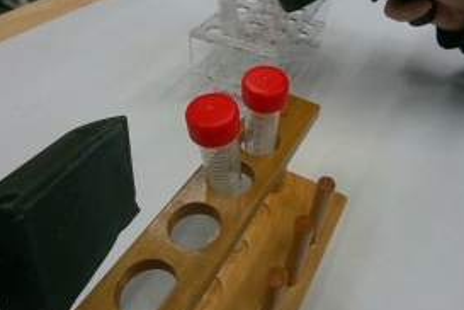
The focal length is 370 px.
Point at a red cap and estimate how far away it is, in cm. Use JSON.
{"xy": [265, 84], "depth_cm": 16.0}
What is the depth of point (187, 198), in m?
0.167
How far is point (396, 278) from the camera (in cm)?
23.6
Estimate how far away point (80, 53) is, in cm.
39.4
